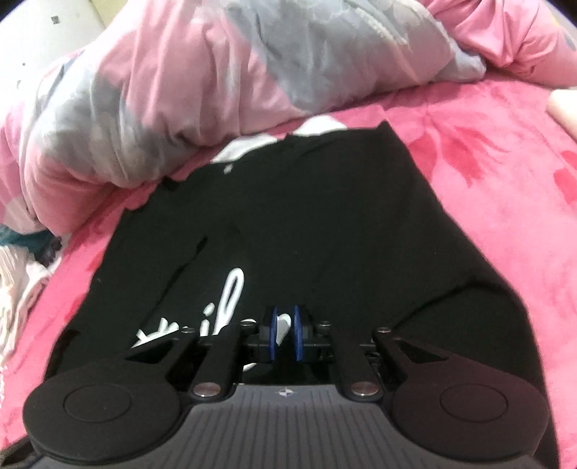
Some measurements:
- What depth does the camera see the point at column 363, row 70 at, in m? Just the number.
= 0.276
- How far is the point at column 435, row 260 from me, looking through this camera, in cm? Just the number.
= 15.9
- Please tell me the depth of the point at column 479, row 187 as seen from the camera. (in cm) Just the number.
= 19.1
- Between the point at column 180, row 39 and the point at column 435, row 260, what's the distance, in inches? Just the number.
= 13.8
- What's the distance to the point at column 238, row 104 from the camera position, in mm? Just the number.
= 313
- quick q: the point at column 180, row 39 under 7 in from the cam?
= No.
